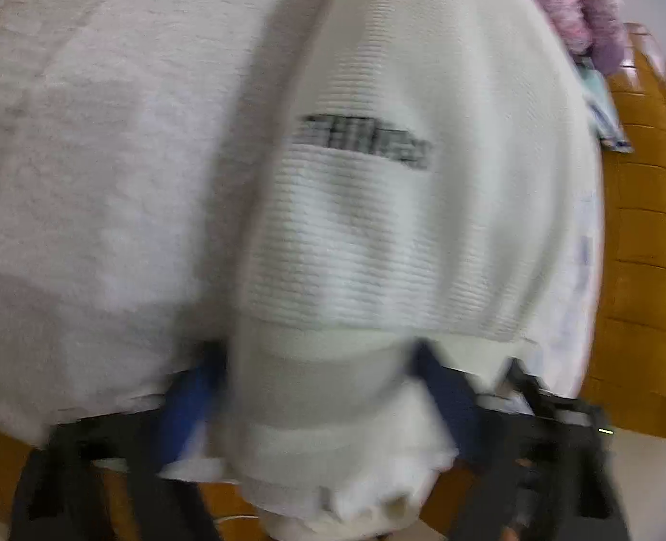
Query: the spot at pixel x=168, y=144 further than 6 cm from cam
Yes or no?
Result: yes
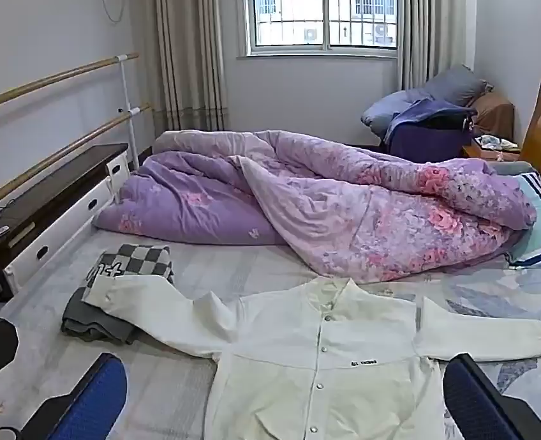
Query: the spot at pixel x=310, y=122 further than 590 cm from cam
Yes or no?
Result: no
